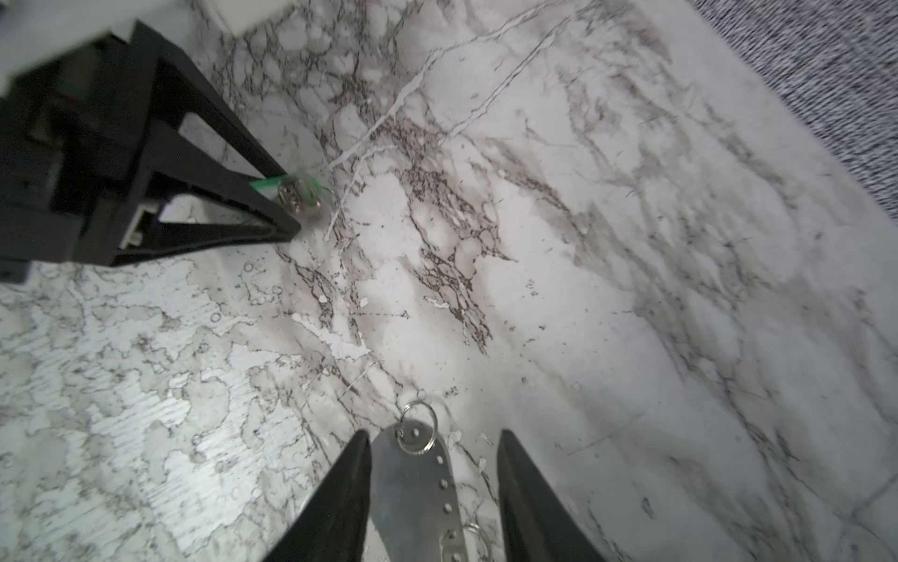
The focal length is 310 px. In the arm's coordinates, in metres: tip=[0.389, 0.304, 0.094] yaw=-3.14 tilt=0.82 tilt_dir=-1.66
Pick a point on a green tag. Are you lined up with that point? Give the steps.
Green tag: pixel (298, 192)
Spot straight below the gripper: (418, 423)
Gap right in the picture ≈ -0.075 m
Gap up in the picture ≈ 0.122 m
Picture right, in the arm's axes = (cos(yaw), sin(yaw)) = (cos(-3.14), sin(-3.14)) = (-1.000, -0.002)
Picture up, in the arm's axes = (-sin(yaw), cos(yaw)) = (0.002, -1.000)
Move = gap right × picture right + gap up × picture up = -0.075 × (-1.000, -0.002) + 0.122 × (0.002, -1.000) = (0.075, -0.122) m
Target = tip + move = (0.389, 0.304) + (0.075, -0.122) = (0.464, 0.182) m
Distance to move = √(0.075² + (-0.122)²) = 0.143 m
Lined up (within 0.02 m)? 0.143 ≥ 0.02, so no
